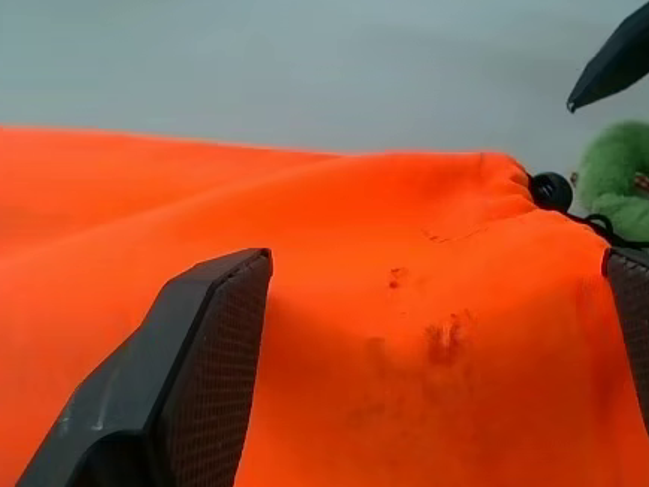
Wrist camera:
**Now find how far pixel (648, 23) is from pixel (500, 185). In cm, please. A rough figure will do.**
Estimated: 13 centimeters.

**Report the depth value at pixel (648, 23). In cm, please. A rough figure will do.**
Maybe 22 centimeters.

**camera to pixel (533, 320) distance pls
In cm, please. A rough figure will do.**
Roughly 10 centimeters from the viewpoint.

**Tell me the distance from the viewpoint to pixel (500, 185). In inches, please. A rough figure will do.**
Looks like 6 inches.

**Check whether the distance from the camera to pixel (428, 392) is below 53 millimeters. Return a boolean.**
False

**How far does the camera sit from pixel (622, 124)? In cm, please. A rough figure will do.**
Around 24 centimeters.

